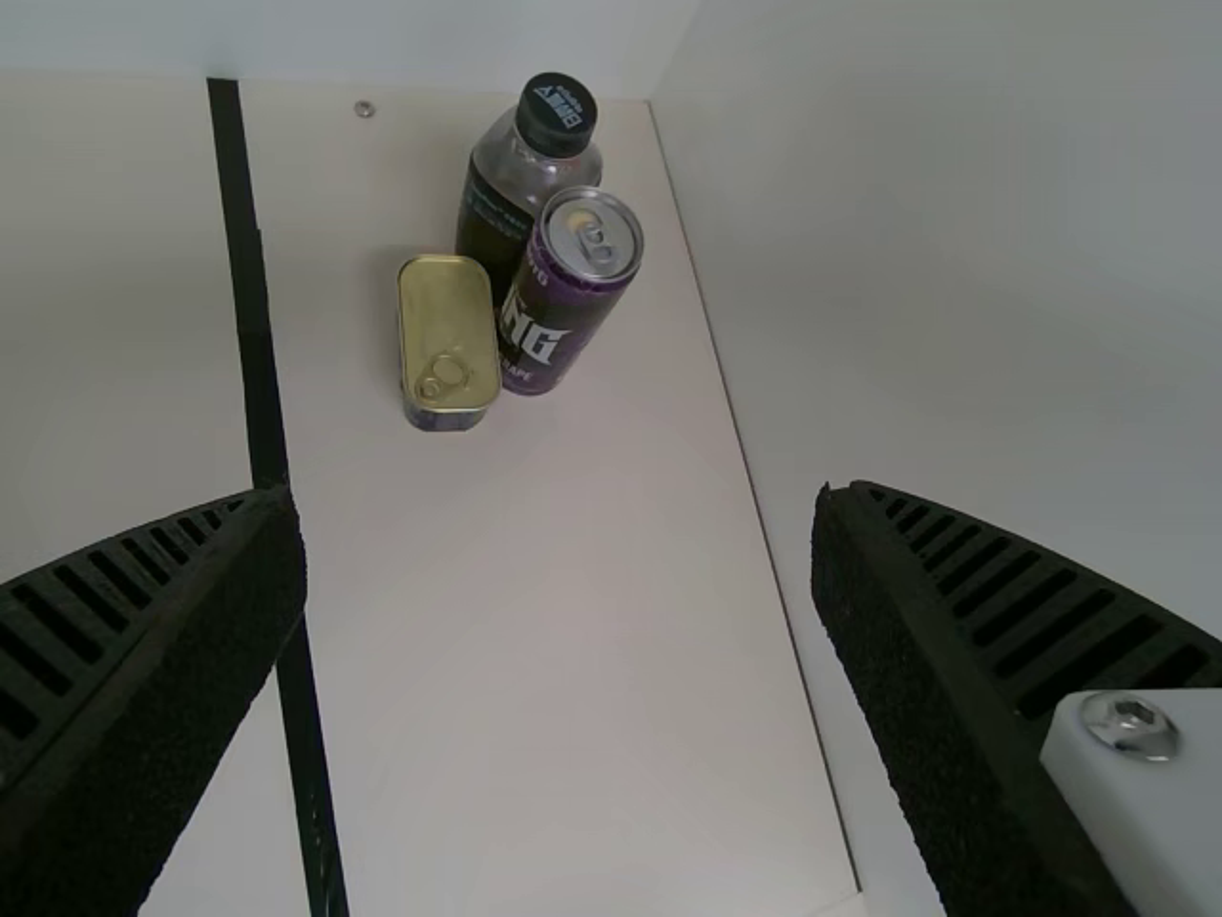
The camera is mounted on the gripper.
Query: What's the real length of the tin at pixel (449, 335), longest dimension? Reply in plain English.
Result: close to 10.6 cm
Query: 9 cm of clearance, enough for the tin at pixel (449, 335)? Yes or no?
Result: Yes
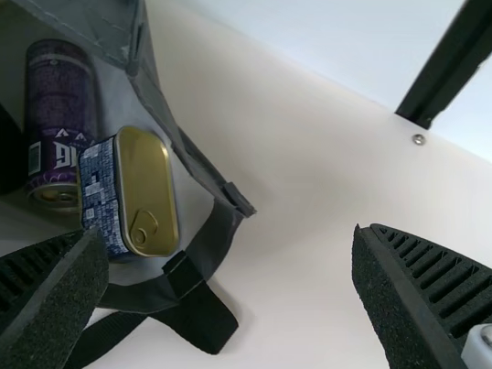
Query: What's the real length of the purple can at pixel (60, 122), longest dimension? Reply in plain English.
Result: close to 15.4 cm
